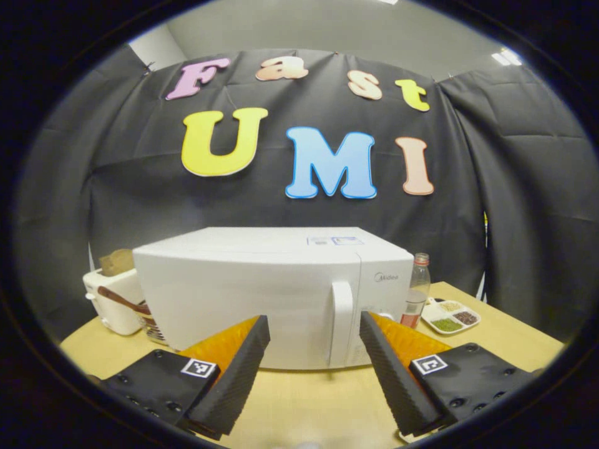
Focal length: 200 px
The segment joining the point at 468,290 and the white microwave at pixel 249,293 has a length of 113.3 centimeters.
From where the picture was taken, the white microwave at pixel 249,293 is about 24.2 centimeters away.
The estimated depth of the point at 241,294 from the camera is 24.2 centimeters.
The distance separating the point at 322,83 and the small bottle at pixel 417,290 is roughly 101.3 centimeters.
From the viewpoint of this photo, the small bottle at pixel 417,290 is 32.9 centimeters away.
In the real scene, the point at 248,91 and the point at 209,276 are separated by 88.2 centimeters, point to point.
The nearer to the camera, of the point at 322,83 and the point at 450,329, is the point at 450,329.
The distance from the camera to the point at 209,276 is 24.3 centimeters.
